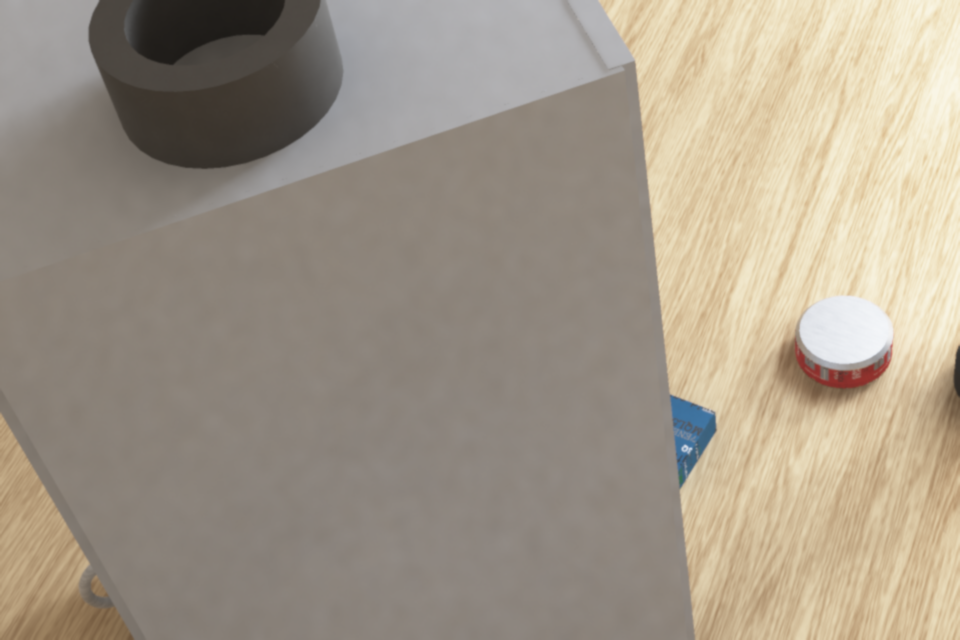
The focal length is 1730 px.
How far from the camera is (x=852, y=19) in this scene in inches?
72.25

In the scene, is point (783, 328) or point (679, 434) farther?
point (783, 328)

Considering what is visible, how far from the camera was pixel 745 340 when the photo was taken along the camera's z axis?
62.14 inches

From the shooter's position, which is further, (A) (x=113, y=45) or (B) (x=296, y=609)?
(B) (x=296, y=609)

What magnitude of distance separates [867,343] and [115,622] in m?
0.693

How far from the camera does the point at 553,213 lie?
851 mm

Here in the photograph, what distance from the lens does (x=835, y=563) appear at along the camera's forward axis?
141.6cm

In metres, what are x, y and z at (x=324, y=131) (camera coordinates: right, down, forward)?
(-0.072, -0.087, 0.802)

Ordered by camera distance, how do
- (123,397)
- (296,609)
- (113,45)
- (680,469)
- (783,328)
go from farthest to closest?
1. (783,328)
2. (680,469)
3. (296,609)
4. (123,397)
5. (113,45)

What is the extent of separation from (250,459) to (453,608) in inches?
8.67

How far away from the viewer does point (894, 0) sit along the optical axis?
1.845 metres

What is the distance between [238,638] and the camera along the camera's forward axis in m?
1.023

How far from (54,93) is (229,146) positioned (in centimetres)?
11.7

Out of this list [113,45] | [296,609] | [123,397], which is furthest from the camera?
[296,609]

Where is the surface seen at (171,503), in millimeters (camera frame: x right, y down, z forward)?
(-163, 97, 915)

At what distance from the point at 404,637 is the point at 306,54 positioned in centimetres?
43.7

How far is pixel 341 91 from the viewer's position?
2.684 ft

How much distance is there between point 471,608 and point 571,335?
0.239 meters

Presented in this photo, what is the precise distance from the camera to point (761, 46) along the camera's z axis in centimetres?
182.9

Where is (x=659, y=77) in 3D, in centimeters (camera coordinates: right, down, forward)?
(18.9, -25.5, 182.1)

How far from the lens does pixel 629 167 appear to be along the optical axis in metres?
0.845

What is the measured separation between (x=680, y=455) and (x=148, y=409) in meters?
0.702
